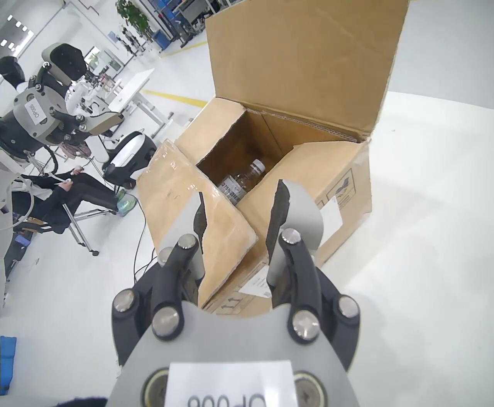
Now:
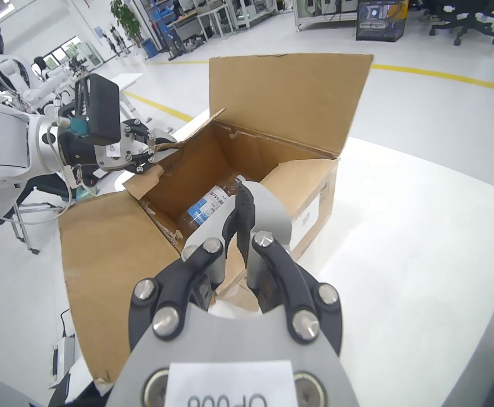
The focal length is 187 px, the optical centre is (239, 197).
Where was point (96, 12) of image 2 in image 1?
[106, 18]
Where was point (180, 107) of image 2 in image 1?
[198, 95]
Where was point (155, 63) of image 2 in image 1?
[169, 54]
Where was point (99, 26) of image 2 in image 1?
[111, 30]
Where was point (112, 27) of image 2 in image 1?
[124, 29]
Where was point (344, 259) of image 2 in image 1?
[408, 284]
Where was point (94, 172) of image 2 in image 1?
[131, 175]
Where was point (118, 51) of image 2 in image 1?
[134, 51]
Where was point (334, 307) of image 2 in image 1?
on the gripper
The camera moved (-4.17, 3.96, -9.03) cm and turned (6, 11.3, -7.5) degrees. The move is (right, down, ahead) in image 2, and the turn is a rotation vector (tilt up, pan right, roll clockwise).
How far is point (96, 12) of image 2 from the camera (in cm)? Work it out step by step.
Match in image 1: (106, 18)
Lens distortion: too large to triangulate
Estimated depth ≈ 435.5 cm
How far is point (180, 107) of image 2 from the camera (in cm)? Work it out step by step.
Match in image 1: (198, 95)
Lens distortion: small
Without the rotation = (198, 95) rotated by (-6, -11.3, 7.5) degrees = (173, 107)
Disparity in x = 173 − 180 = -7 px, too small to triangulate
Estimated depth ≈ 249.3 cm
